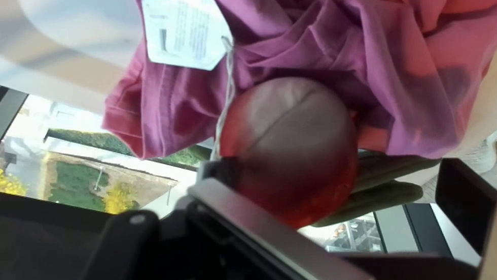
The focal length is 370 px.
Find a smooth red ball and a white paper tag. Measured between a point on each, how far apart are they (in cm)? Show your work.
Smooth red ball: pixel (293, 147), depth ≈ 16.8 cm
White paper tag: pixel (186, 29), depth ≈ 17.8 cm
Gap across the image ≈ 7.5 cm
Depth gap = 17.8 − 16.8 = 1.0 cm
Total distance = √(gap across the image² + depth gap²) = √(7.5² + 1.0²) = 7.6 cm
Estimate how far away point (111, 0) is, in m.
0.194
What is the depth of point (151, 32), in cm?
18.5
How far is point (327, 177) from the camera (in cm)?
17.2
